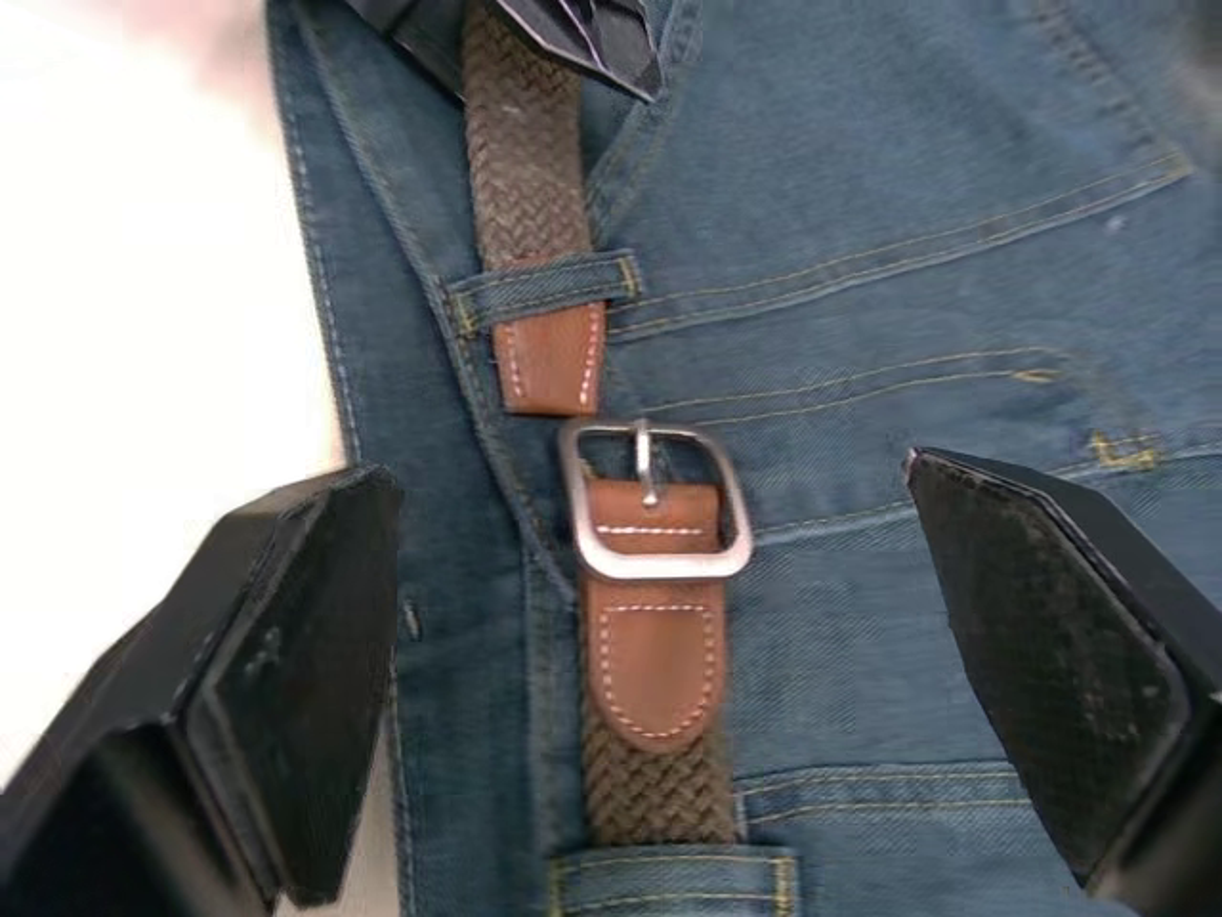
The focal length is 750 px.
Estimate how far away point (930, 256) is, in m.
0.220
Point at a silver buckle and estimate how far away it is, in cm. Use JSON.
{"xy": [613, 564], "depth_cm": 14.2}
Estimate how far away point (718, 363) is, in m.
0.193
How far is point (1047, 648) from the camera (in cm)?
7.1
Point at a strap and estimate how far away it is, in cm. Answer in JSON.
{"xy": [524, 100], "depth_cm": 18.4}
